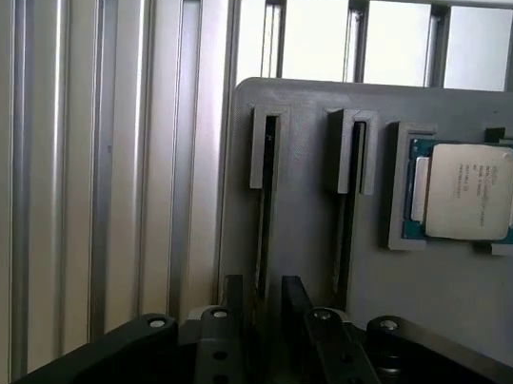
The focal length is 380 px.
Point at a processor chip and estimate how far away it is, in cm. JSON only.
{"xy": [471, 181], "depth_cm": 16.2}
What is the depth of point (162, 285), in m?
0.189
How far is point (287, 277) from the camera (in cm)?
15.1
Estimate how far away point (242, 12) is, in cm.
17.9
